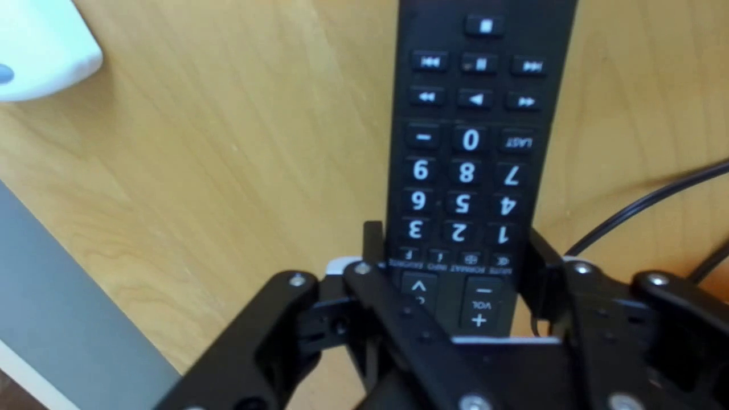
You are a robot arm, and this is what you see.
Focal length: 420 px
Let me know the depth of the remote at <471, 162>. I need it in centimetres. The range from the camera to the remote at <471, 162> is 12.9 cm.
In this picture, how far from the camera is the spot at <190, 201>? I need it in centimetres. From the viewpoint of this photo, the spot at <190, 201> is 22.9 cm away.
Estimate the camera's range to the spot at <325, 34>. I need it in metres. The range from the camera to the spot at <325, 34> is 0.175 m.
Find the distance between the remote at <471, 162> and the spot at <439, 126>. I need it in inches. The direct distance between the remote at <471, 162> and the spot at <439, 126> works out to 0.6 in.
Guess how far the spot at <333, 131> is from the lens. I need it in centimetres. The spot at <333, 131> sits 19.8 cm from the camera.
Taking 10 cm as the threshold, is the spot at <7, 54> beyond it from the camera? Yes
